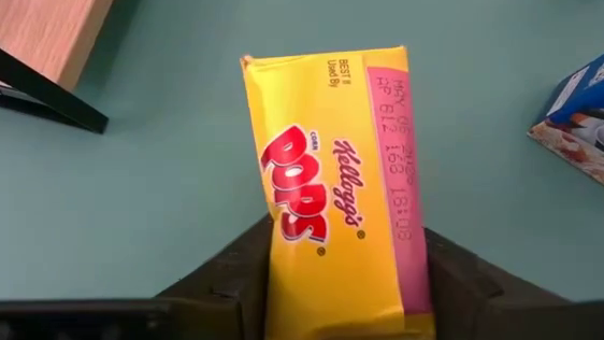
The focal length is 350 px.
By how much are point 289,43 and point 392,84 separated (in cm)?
15.2

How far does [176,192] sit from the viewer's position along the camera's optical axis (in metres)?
0.20

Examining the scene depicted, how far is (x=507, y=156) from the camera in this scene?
0.678ft

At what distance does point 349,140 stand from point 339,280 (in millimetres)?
31

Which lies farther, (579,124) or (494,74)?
(494,74)

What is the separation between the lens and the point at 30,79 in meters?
0.14

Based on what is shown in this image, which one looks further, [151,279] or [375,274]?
[151,279]

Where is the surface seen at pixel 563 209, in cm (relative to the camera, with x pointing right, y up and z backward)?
(15.3, -2.3, -20.1)

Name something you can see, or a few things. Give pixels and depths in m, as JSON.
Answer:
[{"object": "yellow cereal box", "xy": [335, 189], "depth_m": 0.078}, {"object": "low black rail", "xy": [31, 93], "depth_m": 0.148}]

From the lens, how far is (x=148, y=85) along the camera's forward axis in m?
0.21

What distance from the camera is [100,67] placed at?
213 millimetres

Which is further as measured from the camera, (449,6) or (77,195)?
(449,6)

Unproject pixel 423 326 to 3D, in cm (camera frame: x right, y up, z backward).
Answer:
(2.6, -3.4, -7.5)

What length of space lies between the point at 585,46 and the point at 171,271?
11.43 inches

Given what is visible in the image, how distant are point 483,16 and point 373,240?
215 millimetres

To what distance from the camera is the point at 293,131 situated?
3.15 inches

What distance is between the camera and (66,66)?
0.549 ft

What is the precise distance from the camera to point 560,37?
223mm
